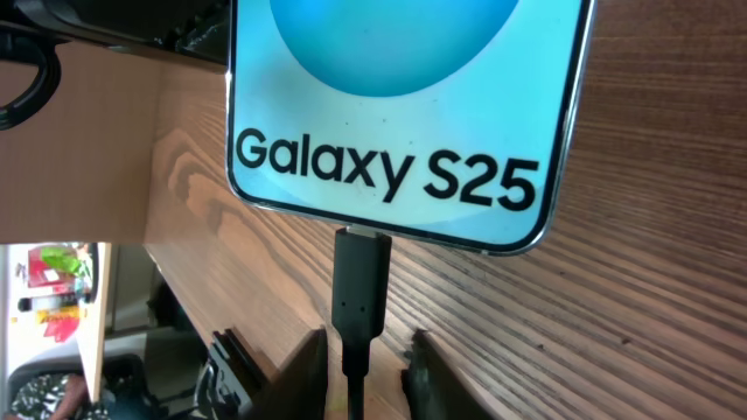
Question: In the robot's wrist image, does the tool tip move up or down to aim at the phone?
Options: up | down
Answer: up

